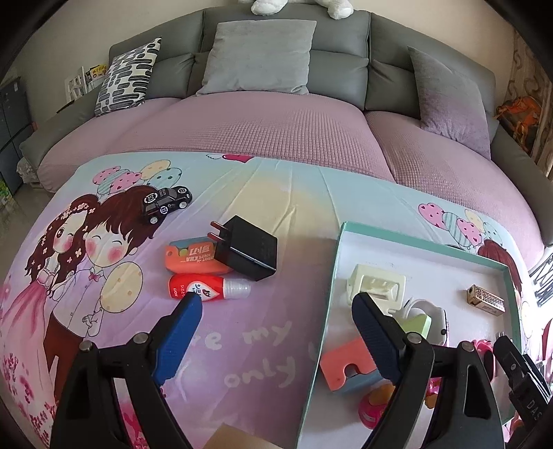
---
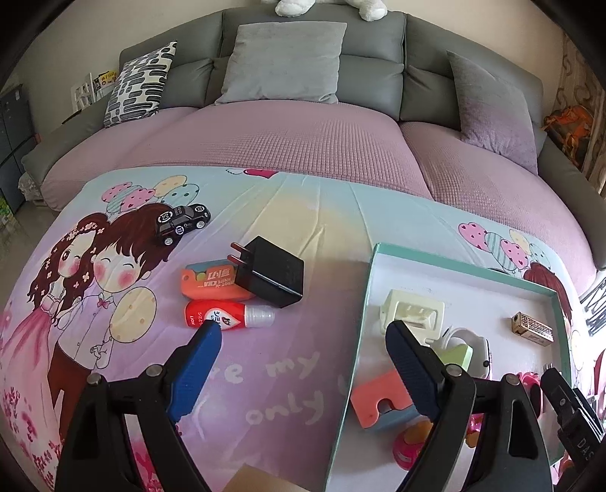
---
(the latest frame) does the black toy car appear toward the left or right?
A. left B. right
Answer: A
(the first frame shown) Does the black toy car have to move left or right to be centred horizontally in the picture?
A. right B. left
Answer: A
